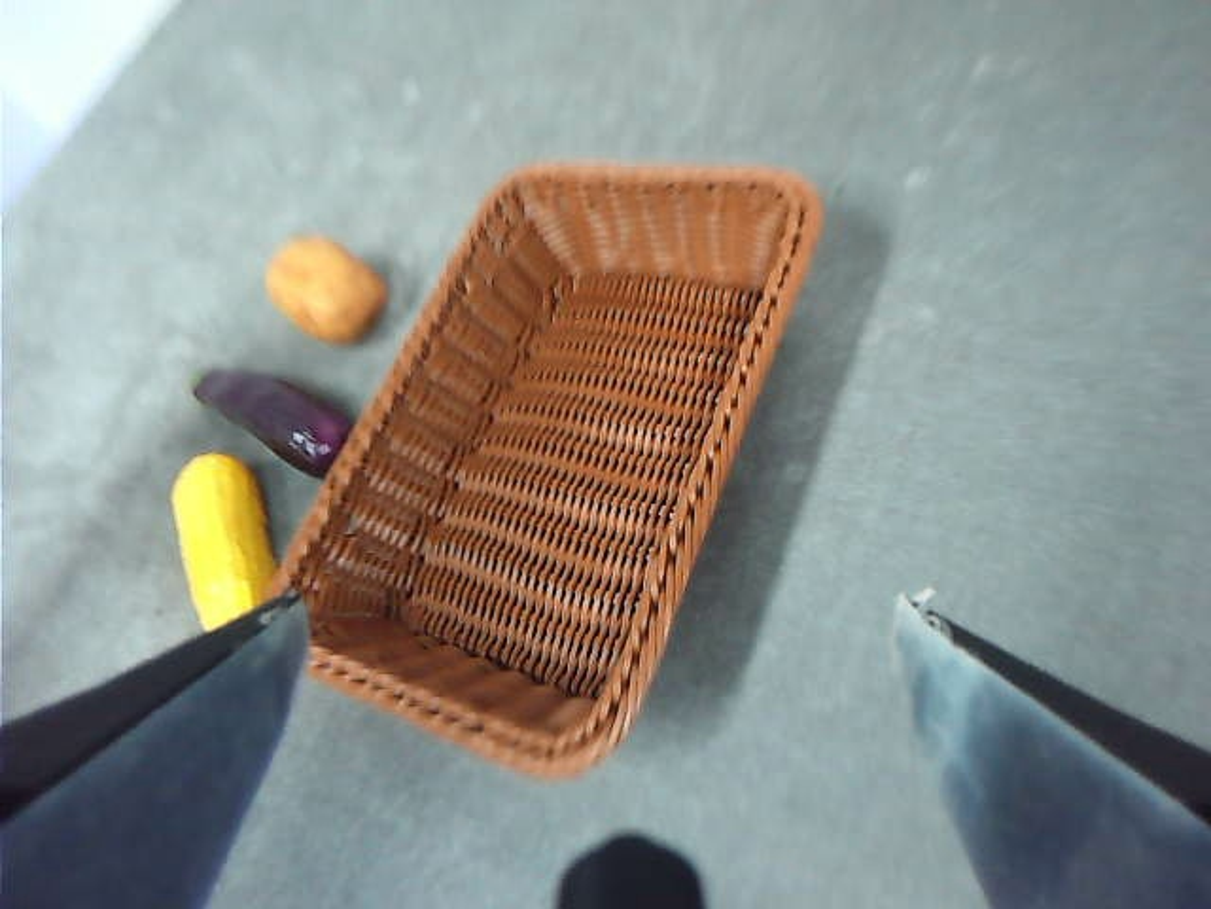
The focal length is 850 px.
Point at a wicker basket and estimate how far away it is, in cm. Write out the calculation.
Position in the image: (498, 540)
Edge pixels: (427, 728), (638, 168)
Span in the image = sqrt((638 - 427)^2 + (728 - 168)^2) = 598 px
Actual span ≈ 28.4 cm
Depth = focal length * actual span / span in the image = 850 * 28.4 / 598 = 40.4 cm
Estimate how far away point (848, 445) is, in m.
0.396
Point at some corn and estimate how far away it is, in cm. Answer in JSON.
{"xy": [216, 493], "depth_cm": 48.2}
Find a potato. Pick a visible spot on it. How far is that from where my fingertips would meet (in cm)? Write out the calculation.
Where the fingertips would meet: at (619, 616), depth ≈ 13.4 cm
Potato: at (316, 283), depth ≈ 51.5 cm
Ahead = object depth - fingertip depth = 51.5 - 13.4 = 38.1 cm
Right of the fingertips ≈ -18.2 cm
Down from the fingertips ≈ -12.7 cm
Distance = sqrt(ahead^2 + right^2 + down^2) = sqrt(38.1^2 + (-18.2)^2 + (-12.7)^2) = 44.1 cm
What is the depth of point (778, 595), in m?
0.376
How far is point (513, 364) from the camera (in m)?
0.481
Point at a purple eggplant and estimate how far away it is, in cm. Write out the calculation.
Position in the image: (305, 430)
Edge pixels: (257, 436), (287, 383)
Span in the image = sqrt((287 - 257)^2 + (436 - 383)^2) = 61 px
Actual span ≈ 3.6 cm
Depth = focal length * actual span / span in the image = 850 * 3.6 / 61 = 50.2 cm
